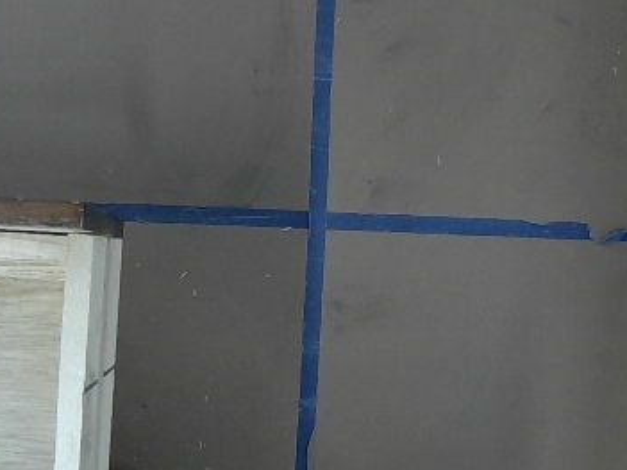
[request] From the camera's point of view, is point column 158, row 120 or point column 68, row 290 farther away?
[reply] Point column 158, row 120.
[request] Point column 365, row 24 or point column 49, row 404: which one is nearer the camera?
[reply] Point column 49, row 404.
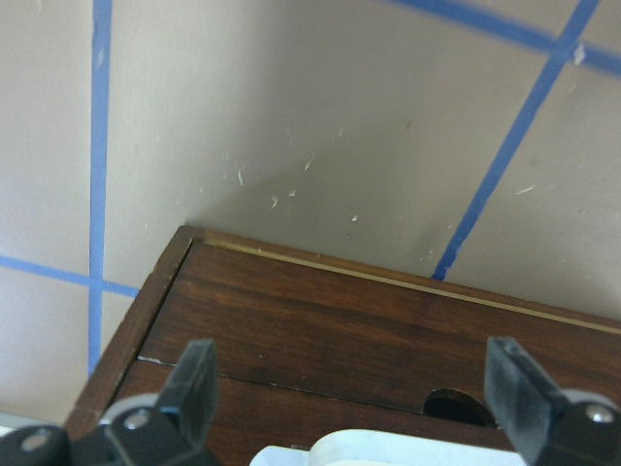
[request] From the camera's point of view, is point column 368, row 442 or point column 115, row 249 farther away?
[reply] Point column 115, row 249.
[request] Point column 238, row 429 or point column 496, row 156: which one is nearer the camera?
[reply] Point column 238, row 429.
